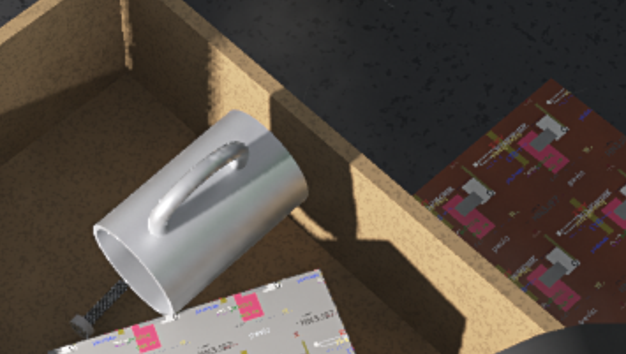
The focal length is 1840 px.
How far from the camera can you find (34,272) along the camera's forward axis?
3.748ft

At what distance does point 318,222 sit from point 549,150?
160mm

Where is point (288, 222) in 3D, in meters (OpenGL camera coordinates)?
(-0.016, -0.029, -1.167)

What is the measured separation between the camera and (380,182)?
104.6 centimetres

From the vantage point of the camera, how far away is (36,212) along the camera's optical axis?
116.6 cm

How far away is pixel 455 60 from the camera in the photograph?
1.242 metres

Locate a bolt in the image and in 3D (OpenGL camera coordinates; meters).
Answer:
[97,310], at (-0.131, -0.082, -1.118)

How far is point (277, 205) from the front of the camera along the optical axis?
3.355 feet

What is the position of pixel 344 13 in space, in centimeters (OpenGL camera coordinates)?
(2.2, 11.2, -126.1)

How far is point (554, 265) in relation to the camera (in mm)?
1140

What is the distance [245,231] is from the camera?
3.328ft

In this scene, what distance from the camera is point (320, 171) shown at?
3.577 ft
